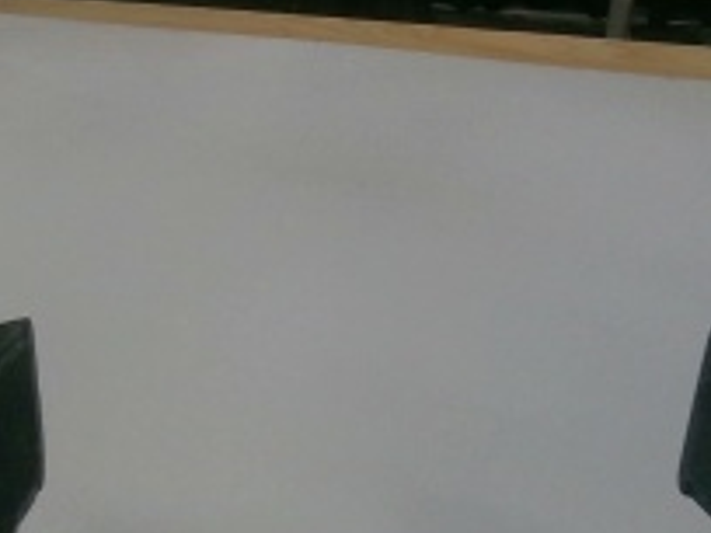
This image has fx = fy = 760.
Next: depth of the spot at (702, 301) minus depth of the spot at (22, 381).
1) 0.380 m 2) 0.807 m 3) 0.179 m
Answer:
3
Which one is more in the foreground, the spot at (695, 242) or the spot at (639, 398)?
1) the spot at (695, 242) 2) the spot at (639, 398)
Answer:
2
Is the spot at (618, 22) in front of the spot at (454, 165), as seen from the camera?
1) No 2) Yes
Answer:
1
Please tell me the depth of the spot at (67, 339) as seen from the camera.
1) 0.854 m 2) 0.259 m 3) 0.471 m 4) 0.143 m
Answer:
2
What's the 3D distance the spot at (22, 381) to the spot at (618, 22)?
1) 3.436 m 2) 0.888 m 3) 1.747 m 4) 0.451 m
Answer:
3
